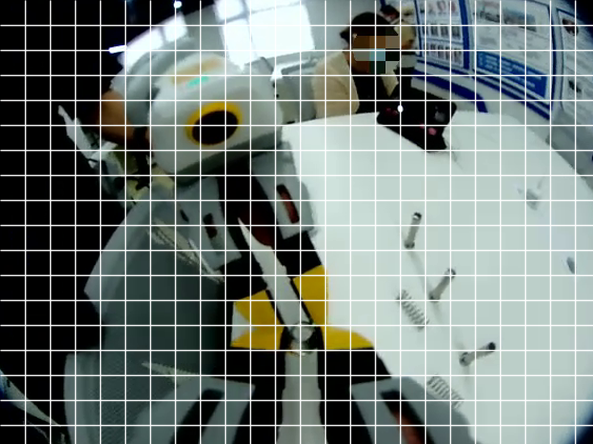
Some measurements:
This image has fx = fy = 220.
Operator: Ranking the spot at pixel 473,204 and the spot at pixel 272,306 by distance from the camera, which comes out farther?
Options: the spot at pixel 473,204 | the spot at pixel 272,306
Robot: the spot at pixel 473,204
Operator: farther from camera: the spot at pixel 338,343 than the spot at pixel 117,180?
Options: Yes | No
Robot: No
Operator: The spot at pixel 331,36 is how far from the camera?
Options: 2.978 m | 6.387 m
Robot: 2.978 m
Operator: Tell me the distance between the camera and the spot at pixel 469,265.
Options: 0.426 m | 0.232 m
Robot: 0.232 m
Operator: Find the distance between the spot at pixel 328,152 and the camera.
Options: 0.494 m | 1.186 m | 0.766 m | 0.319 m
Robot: 0.494 m
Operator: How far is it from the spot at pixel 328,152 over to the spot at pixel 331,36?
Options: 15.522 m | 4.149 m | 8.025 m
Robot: 4.149 m
